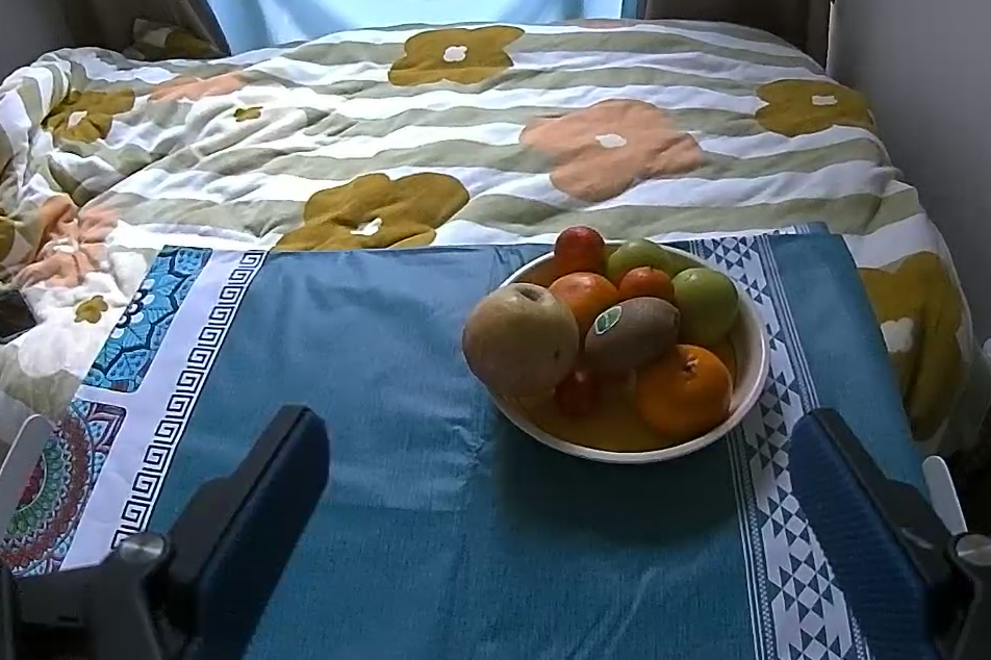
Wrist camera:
### The orange located at (685, 390) never gets reached by a sideways scan starting at the image centre if the scan goes which way, left or right? Answer in JSON.
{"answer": "left"}

### Does a rightward nudge carry the orange located at (685, 390) toward the centre or away from the centre of the image? Answer in JSON.
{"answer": "away from the centre"}

